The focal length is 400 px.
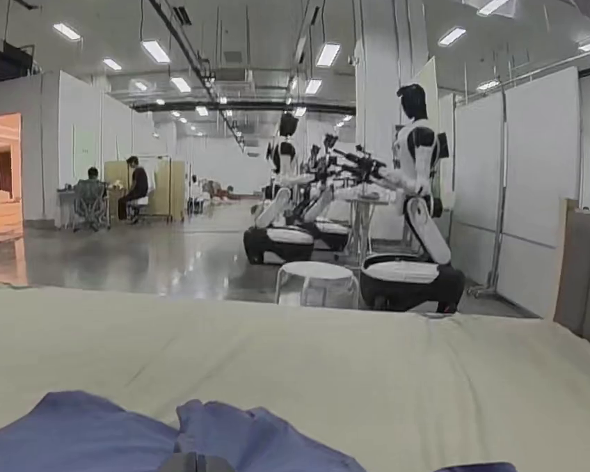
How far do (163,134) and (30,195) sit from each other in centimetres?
308.2

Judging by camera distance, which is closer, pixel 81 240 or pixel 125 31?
pixel 81 240

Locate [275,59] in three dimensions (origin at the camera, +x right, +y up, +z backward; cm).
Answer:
(-28.5, 407.7, -872.3)

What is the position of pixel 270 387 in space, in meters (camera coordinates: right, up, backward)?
(-0.033, -0.237, -0.595)

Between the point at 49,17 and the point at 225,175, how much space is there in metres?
5.68

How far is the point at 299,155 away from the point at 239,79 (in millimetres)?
5331

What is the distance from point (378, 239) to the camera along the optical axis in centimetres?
596.0

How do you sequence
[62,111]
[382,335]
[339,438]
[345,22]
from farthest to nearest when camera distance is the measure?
[345,22] → [62,111] → [382,335] → [339,438]

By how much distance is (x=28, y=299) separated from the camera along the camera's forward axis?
0.92 meters

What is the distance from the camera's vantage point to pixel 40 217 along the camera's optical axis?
21.114 ft

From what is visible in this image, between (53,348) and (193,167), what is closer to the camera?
(53,348)

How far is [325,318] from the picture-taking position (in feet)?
3.29

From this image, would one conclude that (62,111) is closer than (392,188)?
No

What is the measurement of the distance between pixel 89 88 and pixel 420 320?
850.8 centimetres

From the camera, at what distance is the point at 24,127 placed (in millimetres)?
6191

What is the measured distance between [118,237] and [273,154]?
3293 mm

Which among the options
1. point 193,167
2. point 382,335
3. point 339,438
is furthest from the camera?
point 193,167

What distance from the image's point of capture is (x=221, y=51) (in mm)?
8575

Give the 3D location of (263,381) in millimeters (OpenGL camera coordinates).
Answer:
(-46, -236, -620)

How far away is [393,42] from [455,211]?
10.807 feet

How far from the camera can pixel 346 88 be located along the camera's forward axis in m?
8.70

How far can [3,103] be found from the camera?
6051 millimetres

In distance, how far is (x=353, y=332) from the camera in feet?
2.98
